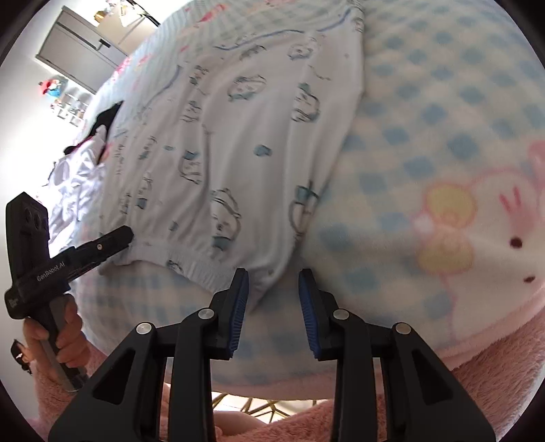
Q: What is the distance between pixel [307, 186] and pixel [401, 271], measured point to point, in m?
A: ~0.071 m
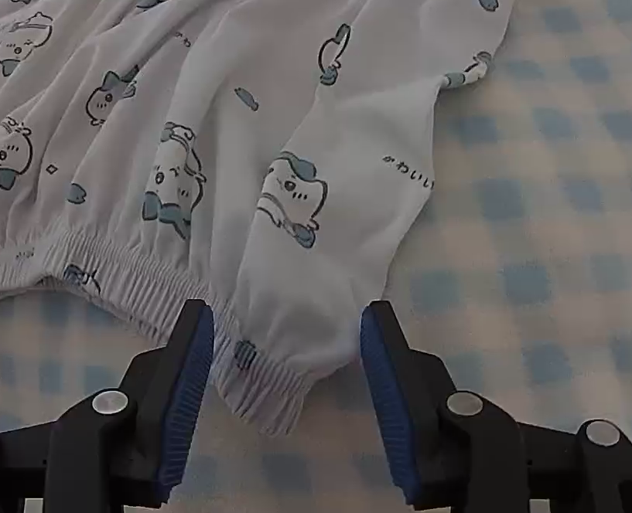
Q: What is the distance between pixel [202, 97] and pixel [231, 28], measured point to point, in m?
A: ~0.038 m
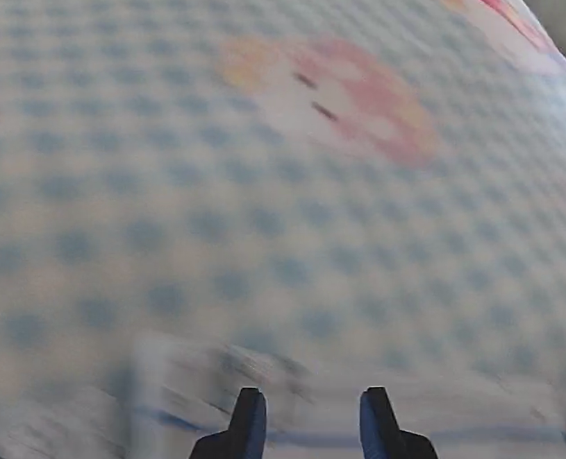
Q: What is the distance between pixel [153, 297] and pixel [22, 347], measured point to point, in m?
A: ~0.058 m
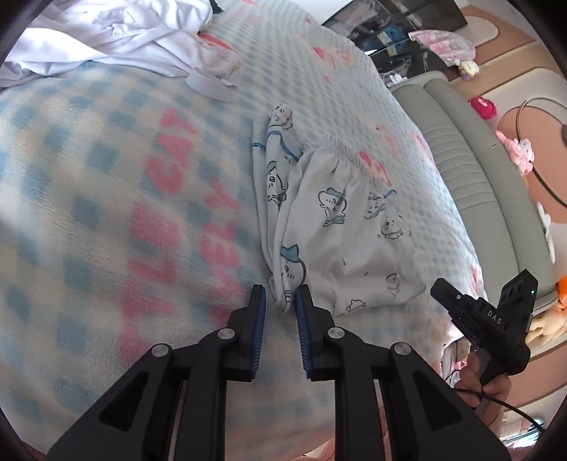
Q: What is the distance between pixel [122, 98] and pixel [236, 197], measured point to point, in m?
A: ~0.111 m
